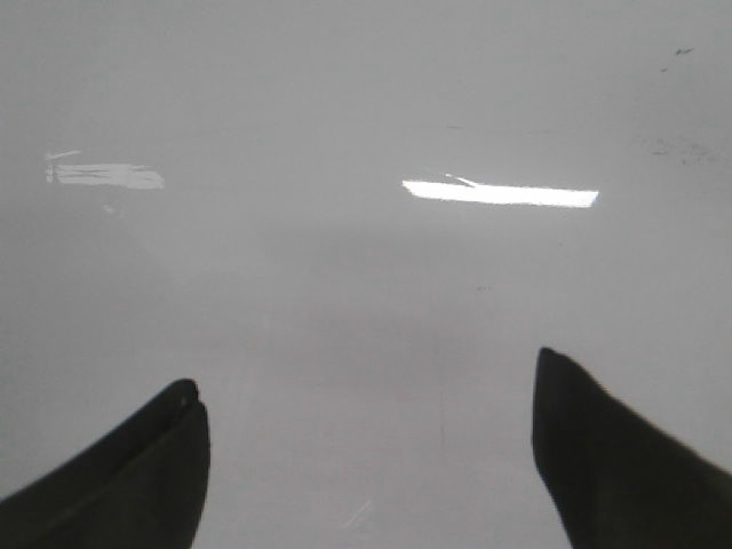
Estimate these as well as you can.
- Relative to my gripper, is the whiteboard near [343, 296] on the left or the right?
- Left.
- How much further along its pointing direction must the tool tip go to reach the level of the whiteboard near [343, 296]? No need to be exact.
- Around 9 inches.
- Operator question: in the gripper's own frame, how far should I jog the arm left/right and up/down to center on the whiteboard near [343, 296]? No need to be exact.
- Left: 1 inch and down: 3 inches.
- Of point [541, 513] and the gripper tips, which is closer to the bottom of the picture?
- Point [541, 513] is closer to the bottom edge than the gripper tips.
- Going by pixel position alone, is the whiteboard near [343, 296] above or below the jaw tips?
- The whiteboard near [343, 296] appears above the jaw tips in the 2D image.
